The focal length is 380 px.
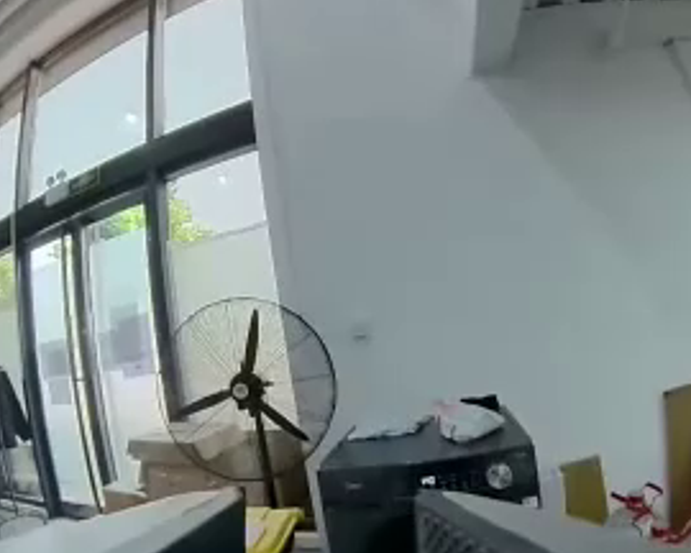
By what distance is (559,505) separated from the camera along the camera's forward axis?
4.332 ft

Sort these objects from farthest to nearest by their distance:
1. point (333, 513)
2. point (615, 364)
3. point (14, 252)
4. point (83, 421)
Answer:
point (14, 252) > point (83, 421) > point (615, 364) > point (333, 513)

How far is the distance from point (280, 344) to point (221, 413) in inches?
17.25

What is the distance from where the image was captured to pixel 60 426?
9.356 ft

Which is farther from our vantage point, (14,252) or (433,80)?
(14,252)

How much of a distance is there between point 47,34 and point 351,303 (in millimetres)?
4535

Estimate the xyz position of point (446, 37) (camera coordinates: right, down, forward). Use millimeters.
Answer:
(577, -1366, 2012)

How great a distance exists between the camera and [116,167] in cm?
285.1

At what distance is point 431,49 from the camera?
202.4cm

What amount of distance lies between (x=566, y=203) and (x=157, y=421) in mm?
3033

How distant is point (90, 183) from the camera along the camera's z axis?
290.0 cm

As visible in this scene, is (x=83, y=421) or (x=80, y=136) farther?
(x=80, y=136)

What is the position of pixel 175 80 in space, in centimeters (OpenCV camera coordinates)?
(-139.3, -165.6, 290.4)

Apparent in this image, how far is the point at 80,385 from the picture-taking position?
275.6 cm

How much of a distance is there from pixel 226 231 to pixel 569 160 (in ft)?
7.049

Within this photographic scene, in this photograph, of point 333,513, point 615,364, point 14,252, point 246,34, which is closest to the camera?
point 333,513

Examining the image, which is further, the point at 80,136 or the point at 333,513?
the point at 80,136

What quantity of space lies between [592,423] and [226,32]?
3670 millimetres

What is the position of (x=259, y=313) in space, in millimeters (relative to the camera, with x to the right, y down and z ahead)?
(-396, 169, 1746)

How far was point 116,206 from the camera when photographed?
290.7 cm

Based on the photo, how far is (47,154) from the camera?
330.3cm

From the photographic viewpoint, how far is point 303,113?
216.1 cm

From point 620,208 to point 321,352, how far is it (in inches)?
65.07
